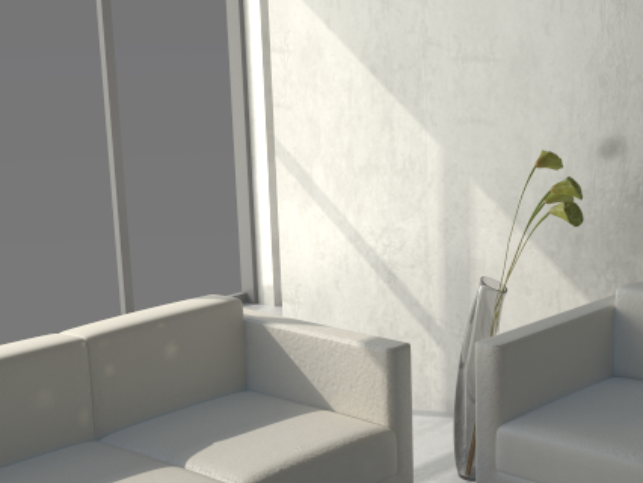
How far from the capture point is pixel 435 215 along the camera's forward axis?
4868mm

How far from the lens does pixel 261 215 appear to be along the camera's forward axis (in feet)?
21.8

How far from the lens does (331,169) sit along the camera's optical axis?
5204mm

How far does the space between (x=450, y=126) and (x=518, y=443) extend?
57.2 inches

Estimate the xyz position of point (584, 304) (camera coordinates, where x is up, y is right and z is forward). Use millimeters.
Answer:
(-209, 888, 4459)

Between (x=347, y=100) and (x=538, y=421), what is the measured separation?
1.80m

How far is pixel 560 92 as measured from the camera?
4.40m

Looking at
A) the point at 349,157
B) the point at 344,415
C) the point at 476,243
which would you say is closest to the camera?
the point at 344,415

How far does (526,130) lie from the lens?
452 centimetres

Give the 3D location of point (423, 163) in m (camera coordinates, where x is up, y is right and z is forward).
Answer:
(0.28, 0.37, 4.87)

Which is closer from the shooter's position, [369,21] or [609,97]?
[609,97]

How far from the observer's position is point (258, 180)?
662 cm

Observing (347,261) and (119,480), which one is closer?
(119,480)

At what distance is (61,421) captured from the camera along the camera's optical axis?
3.67m

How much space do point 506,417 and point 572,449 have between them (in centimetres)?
27

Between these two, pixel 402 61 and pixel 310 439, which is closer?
pixel 310 439

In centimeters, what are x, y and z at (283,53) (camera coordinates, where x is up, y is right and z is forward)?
(72, -14, 528)

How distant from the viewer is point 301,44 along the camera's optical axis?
521 cm

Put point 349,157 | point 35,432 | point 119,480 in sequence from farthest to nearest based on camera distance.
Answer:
point 349,157 > point 35,432 > point 119,480

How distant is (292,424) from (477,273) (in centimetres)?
127

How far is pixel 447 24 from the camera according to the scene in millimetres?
4690

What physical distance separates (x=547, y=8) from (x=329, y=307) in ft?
5.12

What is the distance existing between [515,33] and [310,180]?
115 cm
